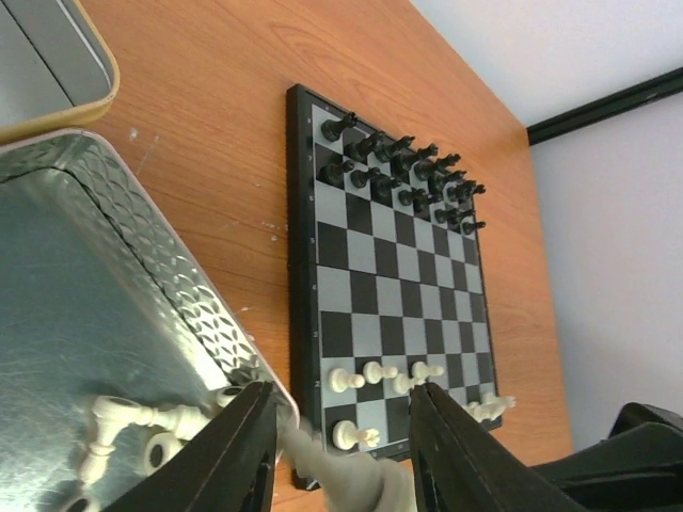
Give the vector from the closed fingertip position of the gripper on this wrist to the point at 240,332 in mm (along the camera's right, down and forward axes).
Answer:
(-48, 1, 107)

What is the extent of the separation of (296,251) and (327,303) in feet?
0.139

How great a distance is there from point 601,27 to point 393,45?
362 mm

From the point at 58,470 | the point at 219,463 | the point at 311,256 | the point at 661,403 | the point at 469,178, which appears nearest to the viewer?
the point at 219,463

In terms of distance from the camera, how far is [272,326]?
0.274 m

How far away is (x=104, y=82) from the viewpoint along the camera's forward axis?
0.181 metres

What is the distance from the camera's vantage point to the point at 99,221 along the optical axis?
20.6cm

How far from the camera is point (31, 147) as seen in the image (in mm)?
156

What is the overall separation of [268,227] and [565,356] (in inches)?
25.81

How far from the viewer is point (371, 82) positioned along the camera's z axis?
16.73 inches

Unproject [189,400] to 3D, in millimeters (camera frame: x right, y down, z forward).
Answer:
(-79, 76, 220)

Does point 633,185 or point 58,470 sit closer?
point 58,470

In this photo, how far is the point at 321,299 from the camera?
288 millimetres

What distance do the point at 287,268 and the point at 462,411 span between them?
0.225 m

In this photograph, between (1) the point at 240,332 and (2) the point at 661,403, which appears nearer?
(1) the point at 240,332

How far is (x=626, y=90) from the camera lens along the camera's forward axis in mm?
732

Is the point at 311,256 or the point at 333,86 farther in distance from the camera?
the point at 333,86

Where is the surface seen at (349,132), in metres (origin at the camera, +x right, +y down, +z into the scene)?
(0.010, -0.105, 0.352)

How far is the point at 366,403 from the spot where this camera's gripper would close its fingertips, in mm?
215

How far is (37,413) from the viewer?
17.3 cm

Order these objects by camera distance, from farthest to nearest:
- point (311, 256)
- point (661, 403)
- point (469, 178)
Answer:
point (661, 403)
point (469, 178)
point (311, 256)

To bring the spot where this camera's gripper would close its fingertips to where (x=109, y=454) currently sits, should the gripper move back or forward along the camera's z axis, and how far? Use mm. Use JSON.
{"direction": "forward", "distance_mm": 90}

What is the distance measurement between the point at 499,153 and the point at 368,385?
49.8 centimetres

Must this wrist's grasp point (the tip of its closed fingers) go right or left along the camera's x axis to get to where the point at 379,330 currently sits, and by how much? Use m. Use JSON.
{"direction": "right", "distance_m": 0.031}

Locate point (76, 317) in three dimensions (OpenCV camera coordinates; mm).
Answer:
(-121, 28, 190)

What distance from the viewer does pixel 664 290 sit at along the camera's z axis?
0.652 m
